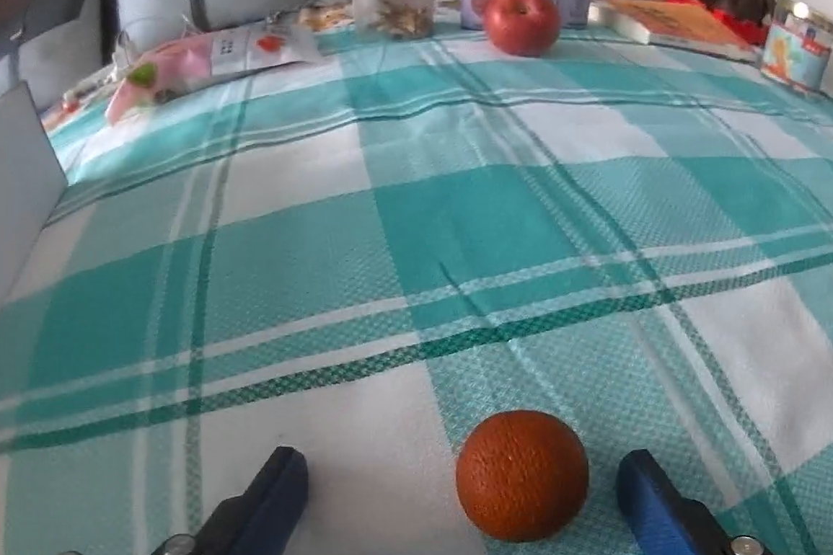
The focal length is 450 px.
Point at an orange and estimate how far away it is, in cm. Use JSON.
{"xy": [522, 476], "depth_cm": 9.2}
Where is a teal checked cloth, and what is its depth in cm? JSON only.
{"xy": [466, 233], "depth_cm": 17.4}
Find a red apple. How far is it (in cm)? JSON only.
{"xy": [522, 19], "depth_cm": 29.7}
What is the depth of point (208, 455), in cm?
11.5
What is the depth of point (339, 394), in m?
0.129
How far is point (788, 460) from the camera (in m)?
0.111
